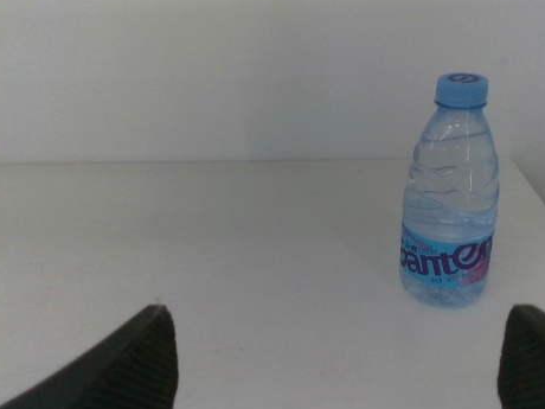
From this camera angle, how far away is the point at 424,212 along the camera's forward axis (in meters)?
0.37

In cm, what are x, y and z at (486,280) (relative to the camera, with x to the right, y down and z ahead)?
(16.2, 5.7, 39.7)

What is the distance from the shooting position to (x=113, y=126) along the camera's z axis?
25.16 inches

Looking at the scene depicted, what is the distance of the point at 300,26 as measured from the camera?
0.57 m

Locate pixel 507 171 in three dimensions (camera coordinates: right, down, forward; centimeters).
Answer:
(26.8, -3.8, 59.8)

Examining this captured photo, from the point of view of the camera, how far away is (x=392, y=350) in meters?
0.36

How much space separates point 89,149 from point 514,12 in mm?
501

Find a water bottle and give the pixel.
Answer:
(450, 197)

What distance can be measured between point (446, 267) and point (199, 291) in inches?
7.48

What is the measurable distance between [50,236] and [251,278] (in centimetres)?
20.8

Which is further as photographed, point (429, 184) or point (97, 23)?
point (97, 23)

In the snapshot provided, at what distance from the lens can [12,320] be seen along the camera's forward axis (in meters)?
0.41

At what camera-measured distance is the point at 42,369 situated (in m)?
0.36

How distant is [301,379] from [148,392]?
9.89 inches

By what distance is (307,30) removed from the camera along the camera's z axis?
0.57 meters

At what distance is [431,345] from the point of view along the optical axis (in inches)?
14.17

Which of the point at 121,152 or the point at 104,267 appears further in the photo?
the point at 121,152
